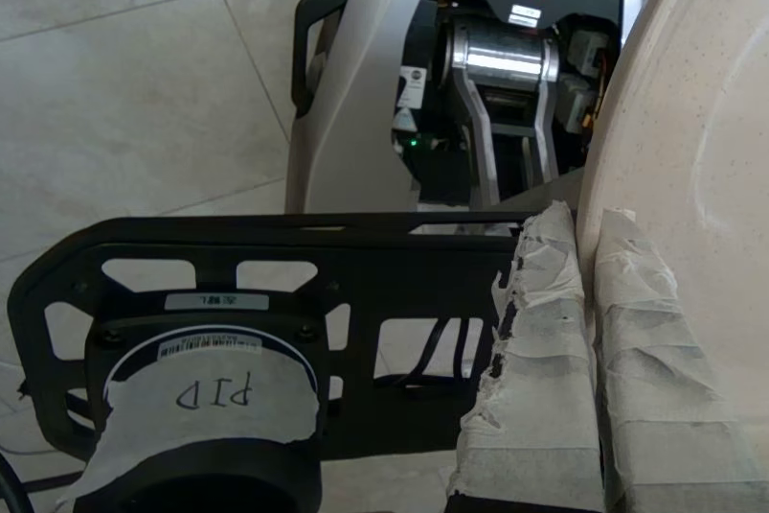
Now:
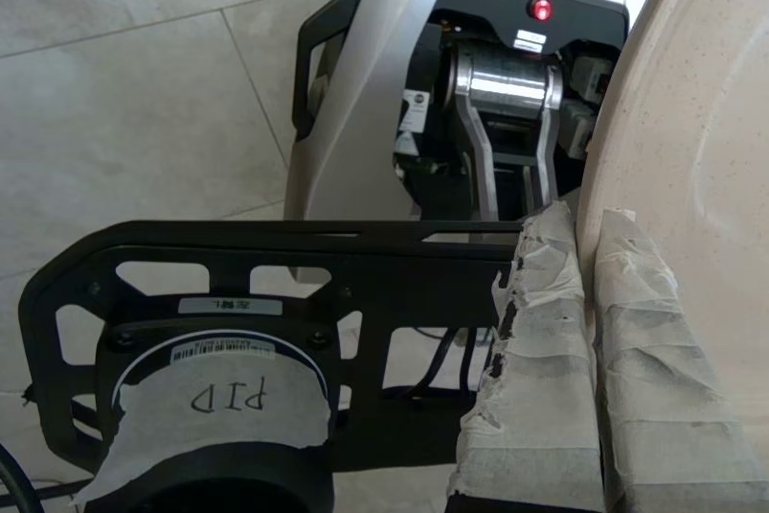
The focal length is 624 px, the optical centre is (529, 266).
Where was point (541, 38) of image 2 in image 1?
[536, 13]
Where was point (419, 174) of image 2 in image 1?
[419, 151]
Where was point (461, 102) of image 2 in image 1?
[458, 75]
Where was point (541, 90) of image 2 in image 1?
[538, 65]
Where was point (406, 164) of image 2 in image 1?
[405, 140]
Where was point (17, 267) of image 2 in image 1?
[31, 245]
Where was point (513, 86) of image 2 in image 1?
[510, 61]
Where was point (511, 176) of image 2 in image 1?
[511, 149]
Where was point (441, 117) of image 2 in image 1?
[439, 93]
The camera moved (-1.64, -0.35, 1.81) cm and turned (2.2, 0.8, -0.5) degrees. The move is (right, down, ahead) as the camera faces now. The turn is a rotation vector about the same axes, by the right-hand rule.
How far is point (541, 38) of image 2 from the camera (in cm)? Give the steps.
Same point in image 1: (536, 13)
Lens distortion: small
With the camera's turn undone = (536, 13) rotated by (-2.2, -0.8, 0.5) degrees = (529, 41)
Disparity in x = 529 - 541 = -12 px
Pixels from centre = 529 - 529 = 0 px
Depth = (focal length · move right - pixels from centre · move ahead) / disparity = (624 · (-1.64) - 0 · 1.81) / (-12) = (-1023.36 - 0) / (-12) = -1023.36 / (-12) = 85.3 cm
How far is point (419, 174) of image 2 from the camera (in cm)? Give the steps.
Same point in image 1: (419, 151)
Lens distortion: small
With the camera's turn undone = (419, 151) rotated by (-2.2, -0.8, 0.5) degrees = (412, 174)
Disparity in x = 412 - 419 = -7 px, too small to triangulate
Depth ≈ 97.2 cm
